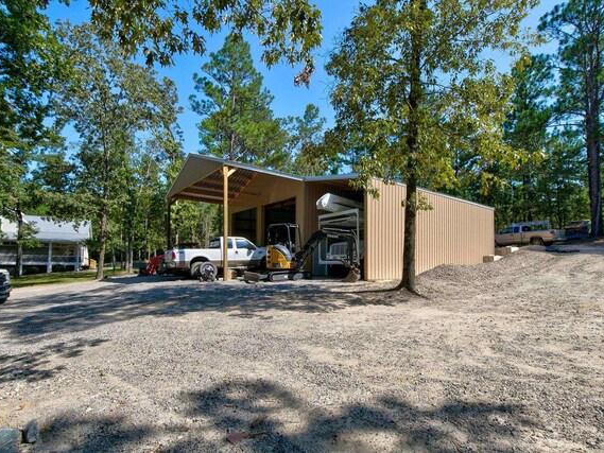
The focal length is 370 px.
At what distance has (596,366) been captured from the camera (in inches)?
155

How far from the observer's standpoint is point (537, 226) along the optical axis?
86.2 feet

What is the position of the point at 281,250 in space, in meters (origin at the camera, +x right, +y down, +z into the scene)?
(-0.76, 0.92, 13.94)

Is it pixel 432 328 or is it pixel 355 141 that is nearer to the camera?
pixel 432 328

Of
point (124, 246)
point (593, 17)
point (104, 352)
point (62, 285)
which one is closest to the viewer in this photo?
point (104, 352)

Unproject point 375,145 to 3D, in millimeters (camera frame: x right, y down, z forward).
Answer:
(1618, -1779, 8068)

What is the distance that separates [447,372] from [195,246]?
14.2 m

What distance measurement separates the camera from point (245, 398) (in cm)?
346

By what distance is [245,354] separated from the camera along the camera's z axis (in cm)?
473

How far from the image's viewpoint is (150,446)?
2712 mm

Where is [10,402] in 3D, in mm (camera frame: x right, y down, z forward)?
(-2818, 1702, 3596)

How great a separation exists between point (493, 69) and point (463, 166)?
22.6 meters

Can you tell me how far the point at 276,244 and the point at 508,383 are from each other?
11.4 m

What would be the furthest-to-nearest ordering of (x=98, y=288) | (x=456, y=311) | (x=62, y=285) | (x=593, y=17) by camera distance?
(x=593, y=17) → (x=62, y=285) → (x=98, y=288) → (x=456, y=311)

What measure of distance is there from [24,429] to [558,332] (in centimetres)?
646

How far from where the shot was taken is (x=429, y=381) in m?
3.72

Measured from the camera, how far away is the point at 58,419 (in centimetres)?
319

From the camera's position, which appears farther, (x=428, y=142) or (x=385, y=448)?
(x=428, y=142)

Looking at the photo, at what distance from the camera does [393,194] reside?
1374 cm

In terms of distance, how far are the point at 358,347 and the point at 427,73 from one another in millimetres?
6693

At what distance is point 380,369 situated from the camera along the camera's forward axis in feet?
13.4

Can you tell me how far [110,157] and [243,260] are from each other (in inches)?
395

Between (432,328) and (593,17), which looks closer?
(432,328)
